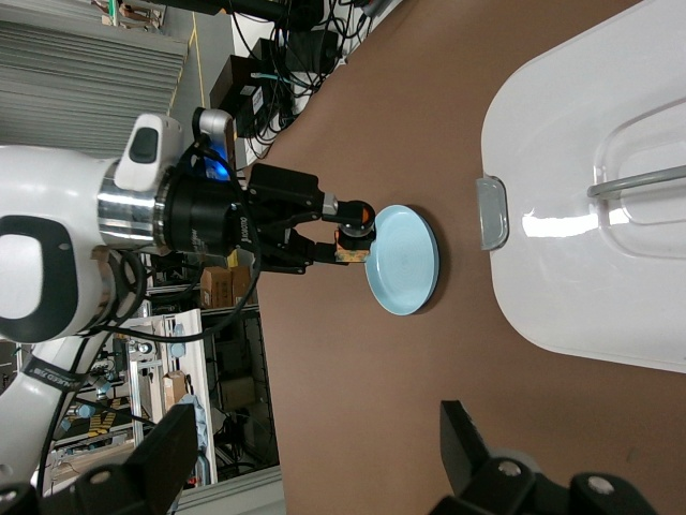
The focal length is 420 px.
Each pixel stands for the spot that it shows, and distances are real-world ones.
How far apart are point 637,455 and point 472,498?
44.7cm

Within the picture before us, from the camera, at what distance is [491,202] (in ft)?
1.190

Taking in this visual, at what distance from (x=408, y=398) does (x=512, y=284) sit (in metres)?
0.426

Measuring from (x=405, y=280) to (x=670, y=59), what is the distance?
476mm

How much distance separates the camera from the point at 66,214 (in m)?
0.295

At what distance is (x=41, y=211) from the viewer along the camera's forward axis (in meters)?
0.291

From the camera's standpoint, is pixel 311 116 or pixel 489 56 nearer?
pixel 489 56

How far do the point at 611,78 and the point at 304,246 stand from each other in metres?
0.281

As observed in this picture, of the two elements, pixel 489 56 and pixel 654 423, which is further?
pixel 489 56

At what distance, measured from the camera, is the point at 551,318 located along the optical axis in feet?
1.072

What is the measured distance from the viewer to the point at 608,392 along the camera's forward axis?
0.436 m

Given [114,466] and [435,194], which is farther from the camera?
[435,194]

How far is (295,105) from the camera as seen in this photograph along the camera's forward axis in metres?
1.039

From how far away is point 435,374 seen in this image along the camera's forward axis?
65.8cm

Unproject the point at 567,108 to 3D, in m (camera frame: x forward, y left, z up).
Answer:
(0.307, -0.166, 0.112)

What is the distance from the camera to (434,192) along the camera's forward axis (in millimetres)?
637

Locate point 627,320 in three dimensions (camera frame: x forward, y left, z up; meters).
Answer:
(0.282, -0.193, -0.042)

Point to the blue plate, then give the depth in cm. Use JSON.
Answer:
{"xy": [403, 261], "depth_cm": 69.6}
